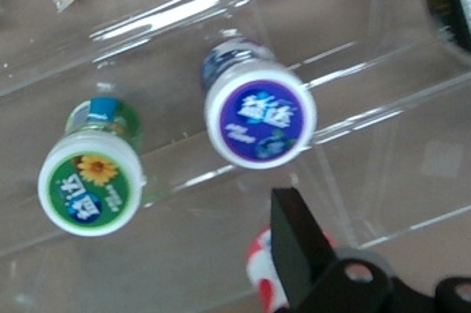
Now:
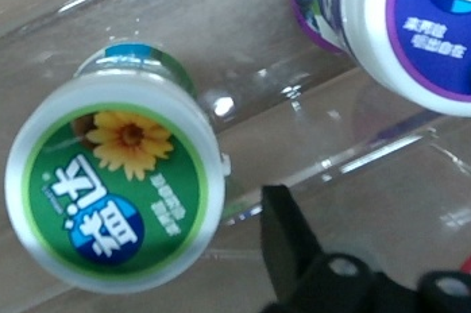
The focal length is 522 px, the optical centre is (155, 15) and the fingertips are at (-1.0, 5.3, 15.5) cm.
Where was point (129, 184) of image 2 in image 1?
[96, 188]
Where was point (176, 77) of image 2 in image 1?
[128, 125]
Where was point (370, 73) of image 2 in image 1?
[212, 144]
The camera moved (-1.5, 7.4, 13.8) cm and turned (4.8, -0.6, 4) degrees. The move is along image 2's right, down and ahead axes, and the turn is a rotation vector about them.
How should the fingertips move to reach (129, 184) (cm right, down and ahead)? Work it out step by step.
Match in image 1: (96, 188)
Lens distortion: small
Corrected for the turn = (96, 188) rotated by (-4.8, 0.6, -4) degrees = (114, 241)
Disparity in y = 241 - 184 = 57 px
Pixels from centre = 241 - 15 = 226 px
Depth = (focal length * move down - pixels from centre * move ahead) / disparity = (522 * 7.4 - 226 * 13.8) / 57 = (3862.8 - 3118.8) / 57 = 744 / 57 = 13.1 cm
Right of the camera = (x - centre x) * depth / focal length = (129 - 155) * 13.1 / 522 = -0.7 cm
Down from the camera = (y - centre y) * depth / focal length = (184 - 15) * 13.1 / 522 = 4.2 cm
From the fingertips = (right, down, depth) - fingertips = (-0.7, 4.2, 13.1) - (-1.0, 5.3, 15.5) = (0.3, -1.1, -2.4) cm
Between the fingers? maybe
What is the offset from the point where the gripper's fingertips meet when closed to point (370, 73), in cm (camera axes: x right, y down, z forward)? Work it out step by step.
Match in image 1: (212, 144)
Lens distortion: small
Corrected for the turn = (212, 144) rotated by (-4.8, 0.6, -4) degrees = (230, 187)
Disparity in x = 230 - 370 = -140 px
Pixels from centre = 230 - 155 = 75 px
Depth = (focal length * move right - pixels from centre * move ahead) / disparity = (522 * (-1.5) - 75 * 13.8) / (-140) = (-783 - 1035) / (-140) = -1818 / (-140) = 13.0 cm
Right of the camera = (x - centre x) * depth / focal length = (370 - 155) * 13.0 / 522 = 5.4 cm
Down from the camera = (y - centre y) * depth / focal length = (73 - 15) * 13.0 / 522 = 1.4 cm
From the fingertips = (right, down, depth) - fingertips = (5.4, 1.4, 13.0) - (-1.0, 5.3, 15.5) = (6.4, -3.9, -2.5) cm
Between the fingers? no
